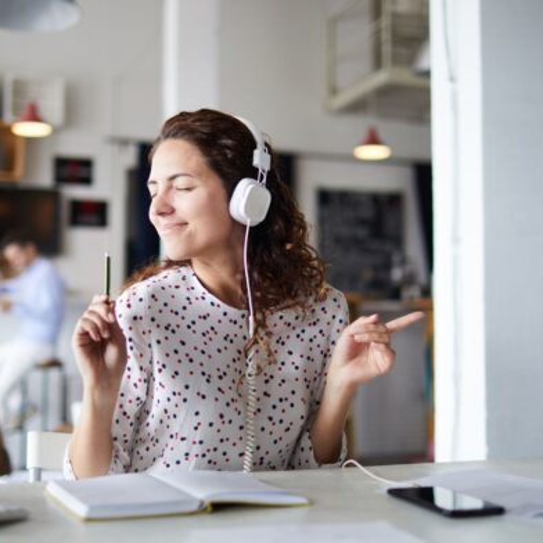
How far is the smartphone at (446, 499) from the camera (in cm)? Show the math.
Opposite edges: (395, 487), (495, 515)
Real span parallel to the image plane ≈ 12.5 cm
Apparent span = √((495 - 395)² + (515 - 487)²) = 104 px
Focal length ≈ 790 px
Depth = focal length × real span / apparent span = 790 × 12.5 / 104 = 95.0 cm
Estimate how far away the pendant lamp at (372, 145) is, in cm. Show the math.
Opposite edges: (352, 151), (391, 151)
Real span parallel to the image plane ≈ 32.0 cm
Apparent span = 391 - 352 = 39 px
Depth = focal length × real span / apparent span = 790 × 32.0 / 39 = 648.2 cm
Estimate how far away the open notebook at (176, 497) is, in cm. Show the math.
Opposite edges: (56, 502), (279, 488)
Real span parallel to the image plane ≈ 26.4 cm
Apparent span = √((279 - 56)² + (502 - 488)²) = 223 px
Depth = focal length × real span / apparent span = 790 × 26.4 / 223 = 93.5 cm
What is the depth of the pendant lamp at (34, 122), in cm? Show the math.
Opposite edges: (10, 127), (53, 128)
Real span parallel to the image plane ≈ 32.0 cm
Apparent span = √((53 - 10)² + (128 - 127)²) = 43 px
Depth = focal length × real span / apparent span = 790 × 32.0 / 43 = 587.9 cm
